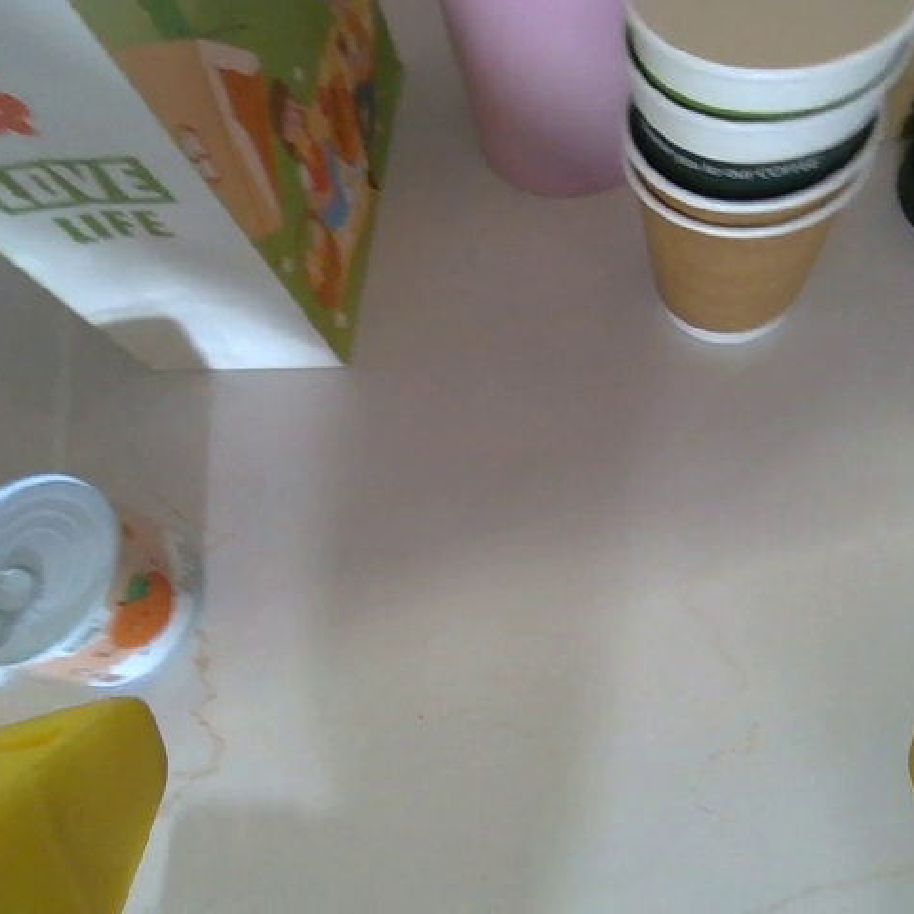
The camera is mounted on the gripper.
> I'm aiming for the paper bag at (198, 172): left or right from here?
For the paper bag at (198, 172), it's left.
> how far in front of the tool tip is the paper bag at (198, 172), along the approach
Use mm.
Around 198 millimeters to go.
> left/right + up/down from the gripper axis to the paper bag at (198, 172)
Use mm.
You'd move 112 millimeters left and 50 millimeters up.
